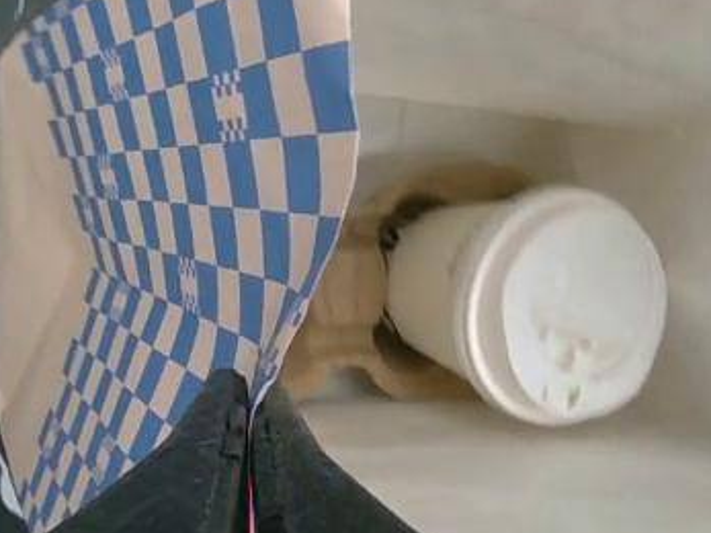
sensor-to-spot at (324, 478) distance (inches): 4
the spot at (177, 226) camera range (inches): 7
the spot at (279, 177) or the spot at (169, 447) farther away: spot at (279, 177)
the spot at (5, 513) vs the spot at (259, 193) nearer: spot at (259, 193)
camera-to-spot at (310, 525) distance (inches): 3
